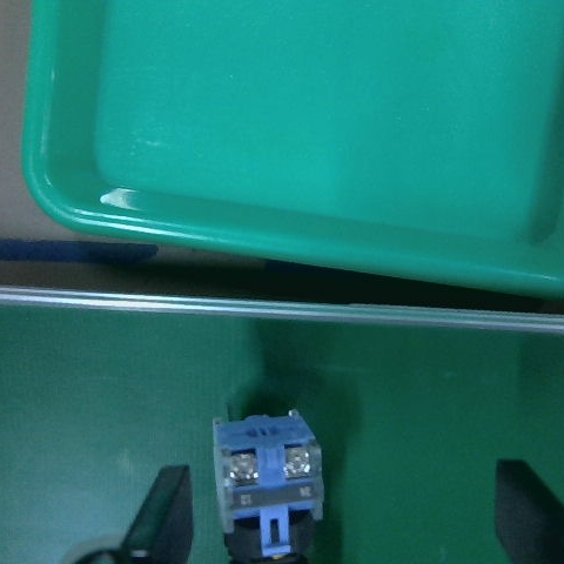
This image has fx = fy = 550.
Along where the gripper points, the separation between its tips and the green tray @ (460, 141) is 9 cm.
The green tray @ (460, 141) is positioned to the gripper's right.
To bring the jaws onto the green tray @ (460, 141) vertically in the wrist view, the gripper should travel 11 cm up.
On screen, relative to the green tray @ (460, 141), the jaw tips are lower.
